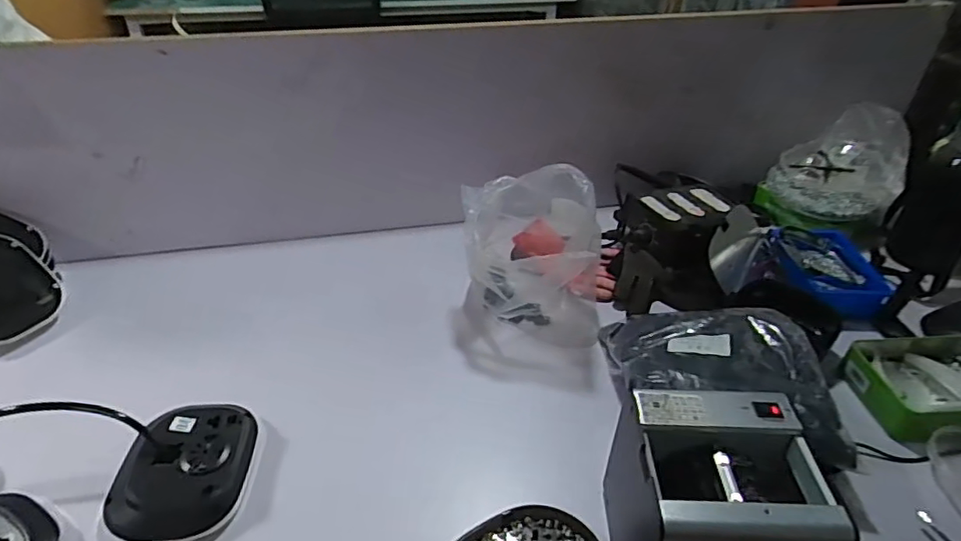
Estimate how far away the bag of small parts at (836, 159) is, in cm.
86.5
